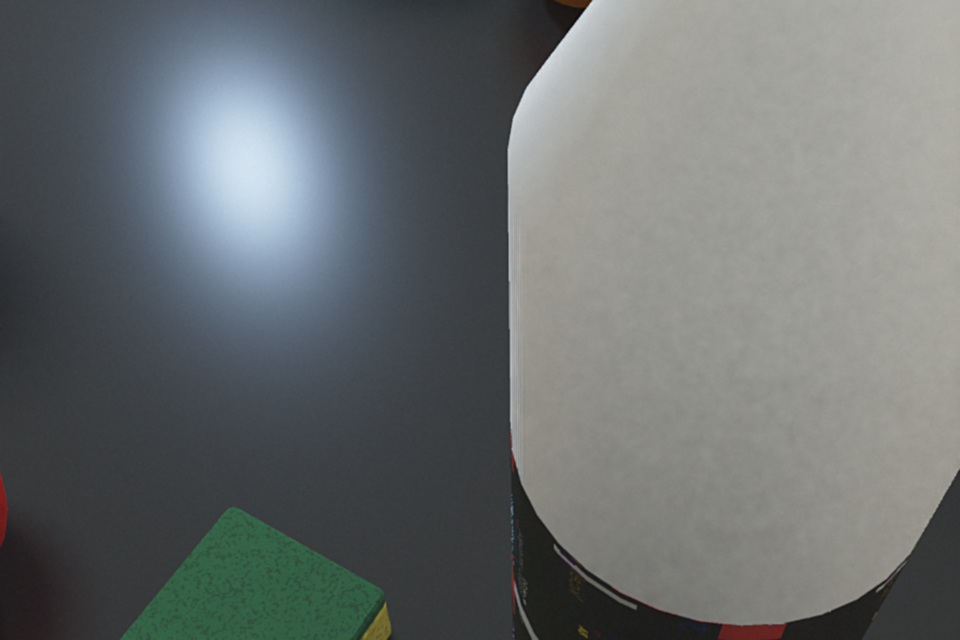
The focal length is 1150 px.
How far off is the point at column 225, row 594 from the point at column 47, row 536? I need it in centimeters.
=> Estimated: 9 cm.
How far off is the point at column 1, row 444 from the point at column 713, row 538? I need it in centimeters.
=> Estimated: 32 cm.
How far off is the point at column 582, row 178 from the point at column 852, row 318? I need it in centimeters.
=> Estimated: 4 cm.
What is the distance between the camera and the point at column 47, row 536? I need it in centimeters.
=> 40 cm or so.
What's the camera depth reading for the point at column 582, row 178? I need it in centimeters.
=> Depth: 16 cm.
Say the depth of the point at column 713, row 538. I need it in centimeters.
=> 19 cm.
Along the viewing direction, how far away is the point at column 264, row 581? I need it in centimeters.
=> 36 cm or so.
